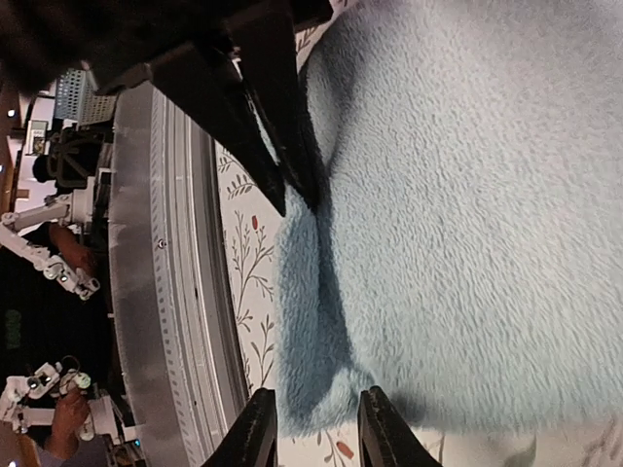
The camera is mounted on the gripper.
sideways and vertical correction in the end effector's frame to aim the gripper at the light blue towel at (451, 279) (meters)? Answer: Right: 0.038 m; up: 0.037 m
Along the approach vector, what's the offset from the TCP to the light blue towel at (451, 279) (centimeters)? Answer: 1.1 cm
